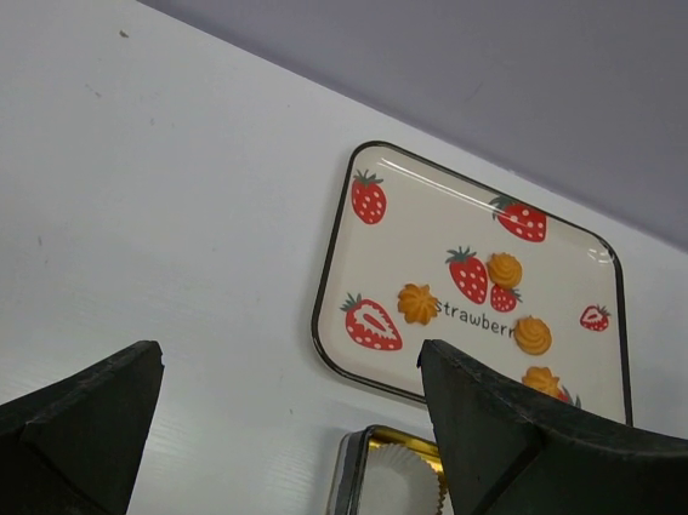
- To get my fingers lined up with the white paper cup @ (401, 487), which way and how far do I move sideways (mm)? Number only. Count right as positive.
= +81
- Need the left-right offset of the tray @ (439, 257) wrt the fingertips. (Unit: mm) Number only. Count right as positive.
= +142
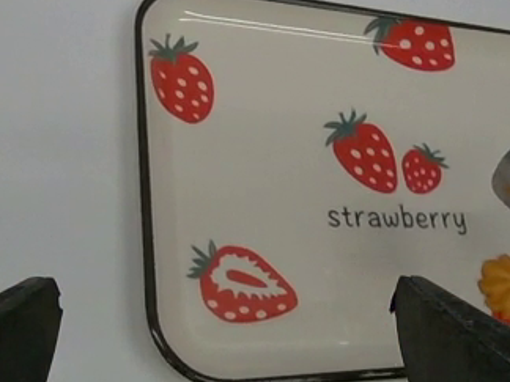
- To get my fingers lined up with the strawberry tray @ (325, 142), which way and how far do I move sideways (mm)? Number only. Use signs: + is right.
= +57
